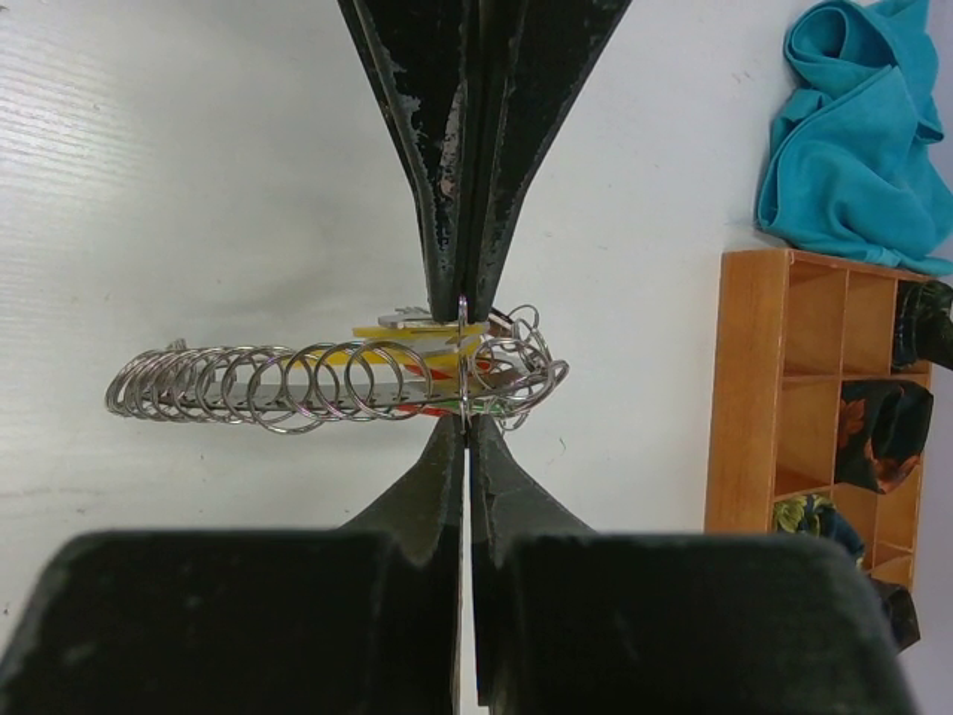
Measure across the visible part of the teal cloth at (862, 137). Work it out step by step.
True size ≈ 12.6 cm
Endpoints: (772, 137), (941, 137)
Size in pixels = 941 - 772 = 169 px
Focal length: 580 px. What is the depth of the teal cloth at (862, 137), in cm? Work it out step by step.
Distance = focal length * true size / size in pixels = 580 * 12.6 / 169 = 43.2 cm
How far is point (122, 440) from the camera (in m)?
0.224
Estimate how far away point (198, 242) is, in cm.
23.4
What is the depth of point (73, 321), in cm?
21.3
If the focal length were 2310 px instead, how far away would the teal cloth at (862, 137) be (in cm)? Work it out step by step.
Distance = focal length * true size / size in pixels = 2310 * 12.6 / 169 = 172.2 cm
